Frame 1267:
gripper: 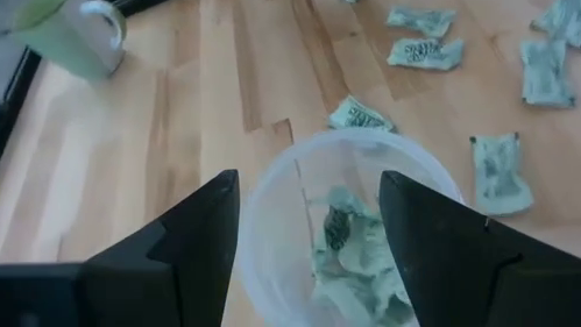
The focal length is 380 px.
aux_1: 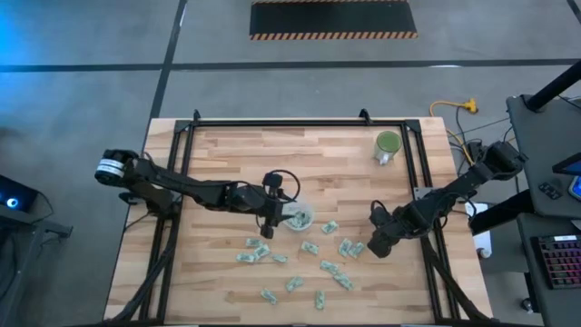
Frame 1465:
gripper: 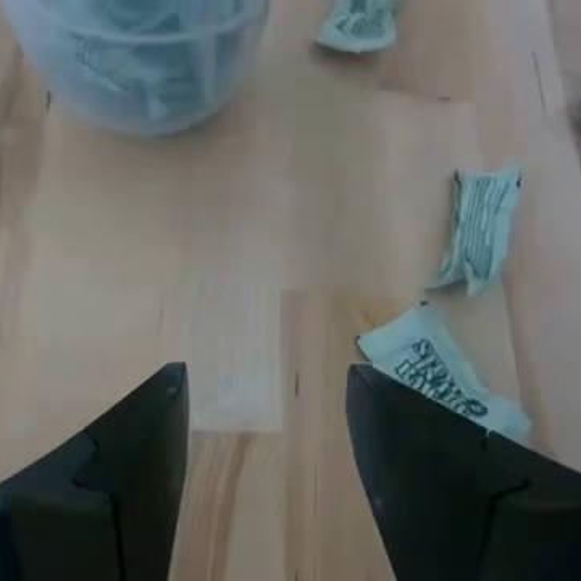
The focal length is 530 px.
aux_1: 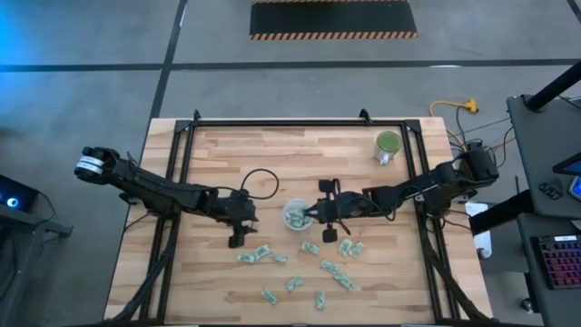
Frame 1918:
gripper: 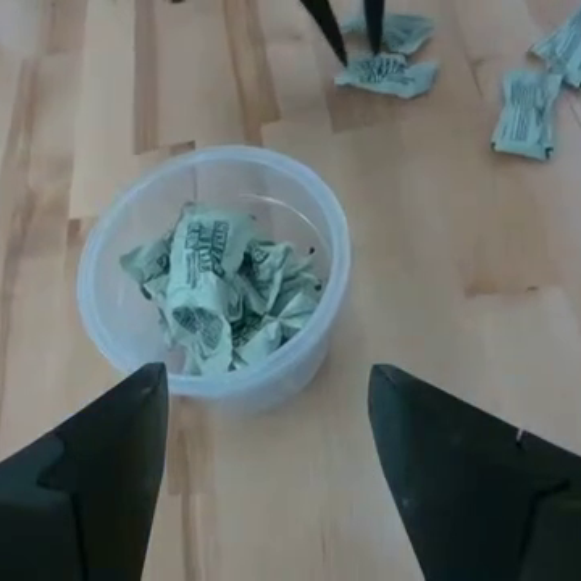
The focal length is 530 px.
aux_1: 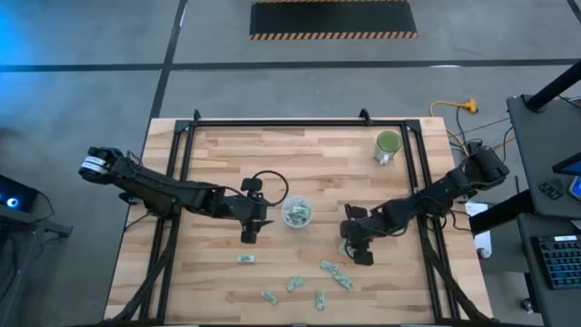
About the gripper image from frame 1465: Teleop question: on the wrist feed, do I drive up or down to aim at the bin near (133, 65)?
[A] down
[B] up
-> [B] up
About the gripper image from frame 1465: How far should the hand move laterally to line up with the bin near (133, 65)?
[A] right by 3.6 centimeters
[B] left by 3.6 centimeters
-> [B] left by 3.6 centimeters
